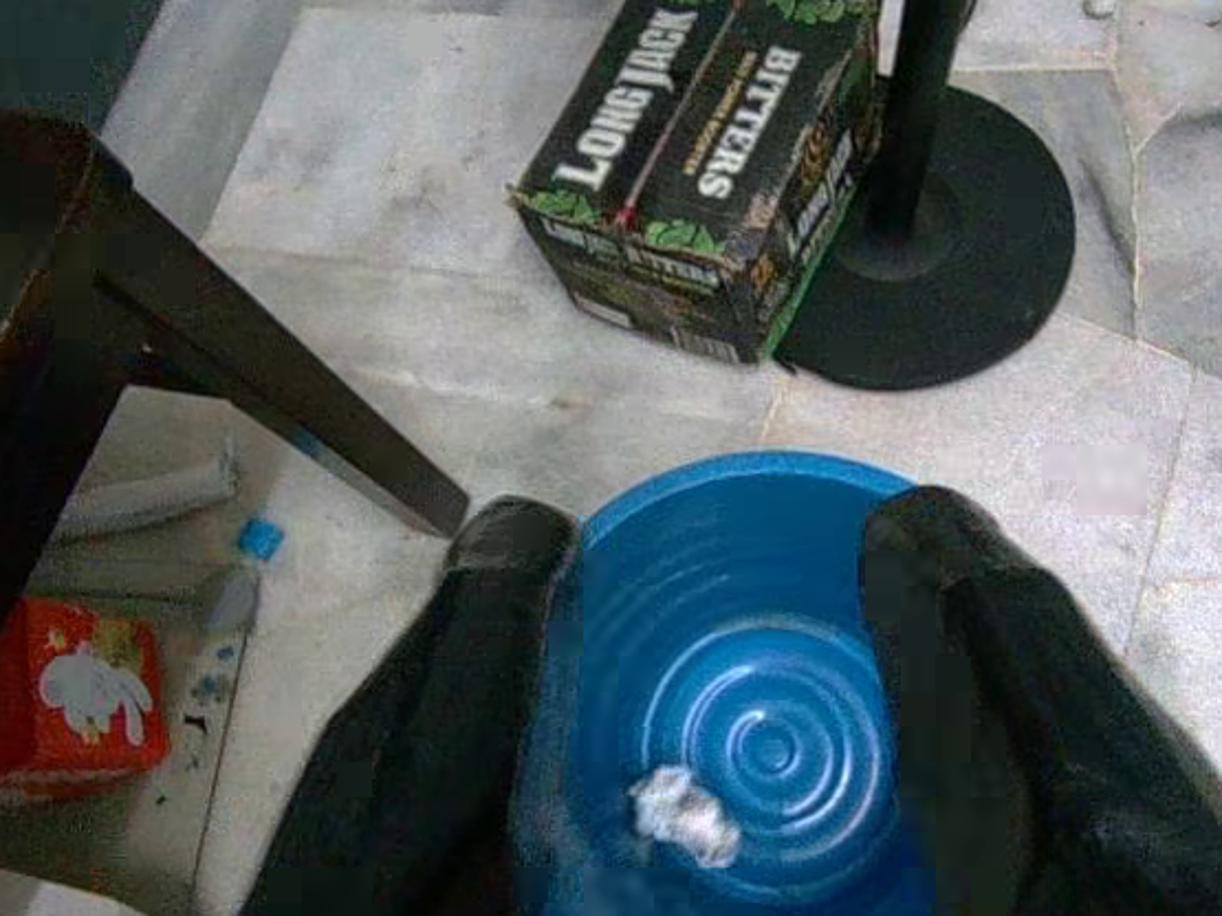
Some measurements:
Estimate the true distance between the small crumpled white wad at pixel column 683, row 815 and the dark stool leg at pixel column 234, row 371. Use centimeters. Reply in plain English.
Going straight from the small crumpled white wad at pixel column 683, row 815 to the dark stool leg at pixel column 234, row 371 covers 38.1 cm.
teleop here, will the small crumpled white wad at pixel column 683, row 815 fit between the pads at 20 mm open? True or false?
False
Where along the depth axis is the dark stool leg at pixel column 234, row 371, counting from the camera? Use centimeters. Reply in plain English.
The estimated depth of the dark stool leg at pixel column 234, row 371 from the camera is 41.4 cm.
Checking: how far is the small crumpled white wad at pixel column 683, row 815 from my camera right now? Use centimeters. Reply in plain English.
The distance from the camera to the small crumpled white wad at pixel column 683, row 815 is 57.5 cm.
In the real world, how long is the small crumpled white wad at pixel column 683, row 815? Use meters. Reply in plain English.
Measured along its longest side, the small crumpled white wad at pixel column 683, row 815 is about 0.079 m.
